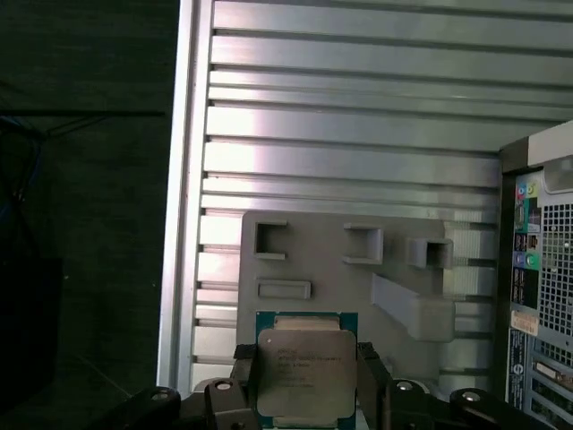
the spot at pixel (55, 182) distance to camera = 49 inches.
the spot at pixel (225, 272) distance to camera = 15 inches.
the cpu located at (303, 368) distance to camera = 6 inches.
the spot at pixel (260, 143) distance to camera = 15 inches.
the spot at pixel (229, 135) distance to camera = 15 inches.
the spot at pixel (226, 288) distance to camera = 15 inches.
